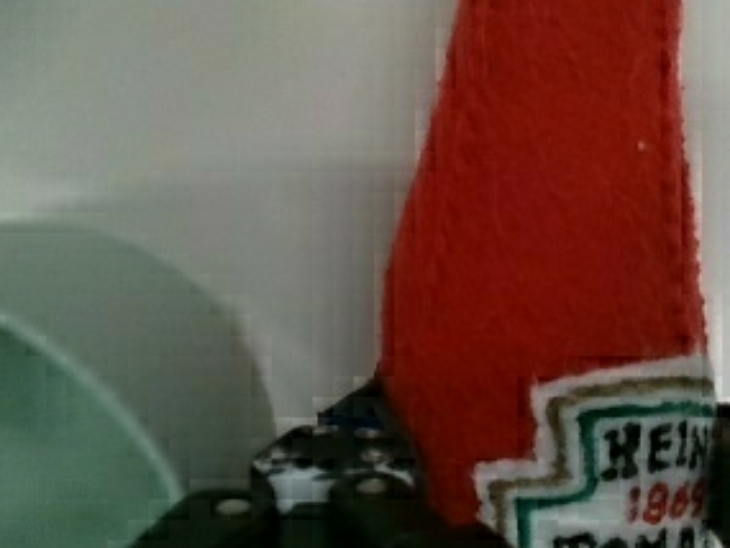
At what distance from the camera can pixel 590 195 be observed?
145 millimetres

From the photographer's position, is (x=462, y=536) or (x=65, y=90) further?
(x=65, y=90)

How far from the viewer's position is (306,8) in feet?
0.588

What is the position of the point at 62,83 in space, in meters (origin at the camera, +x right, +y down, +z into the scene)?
(-0.069, -0.044, 0.181)

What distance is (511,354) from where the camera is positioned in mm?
140

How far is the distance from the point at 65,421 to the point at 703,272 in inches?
6.11

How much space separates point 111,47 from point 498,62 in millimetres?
89

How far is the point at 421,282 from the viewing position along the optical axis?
147 mm

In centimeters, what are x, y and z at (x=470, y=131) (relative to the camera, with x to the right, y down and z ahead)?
(2.0, -2.7, 14.9)

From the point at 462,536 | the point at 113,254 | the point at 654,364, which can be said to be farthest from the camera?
the point at 113,254

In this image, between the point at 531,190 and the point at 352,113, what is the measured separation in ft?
0.175

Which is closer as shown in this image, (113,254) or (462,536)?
(462,536)

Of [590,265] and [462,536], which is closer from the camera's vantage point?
[462,536]

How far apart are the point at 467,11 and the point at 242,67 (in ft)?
0.181

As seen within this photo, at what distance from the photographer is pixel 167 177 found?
0.605ft

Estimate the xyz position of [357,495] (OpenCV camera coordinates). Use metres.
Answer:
(-0.001, 0.030, 0.108)

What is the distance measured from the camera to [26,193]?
18.9cm

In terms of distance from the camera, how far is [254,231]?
18.5 cm

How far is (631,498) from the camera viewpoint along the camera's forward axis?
0.439 feet

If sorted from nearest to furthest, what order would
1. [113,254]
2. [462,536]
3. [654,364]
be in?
[462,536] < [654,364] < [113,254]

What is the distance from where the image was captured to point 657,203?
0.475 ft

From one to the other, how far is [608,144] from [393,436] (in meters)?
0.067
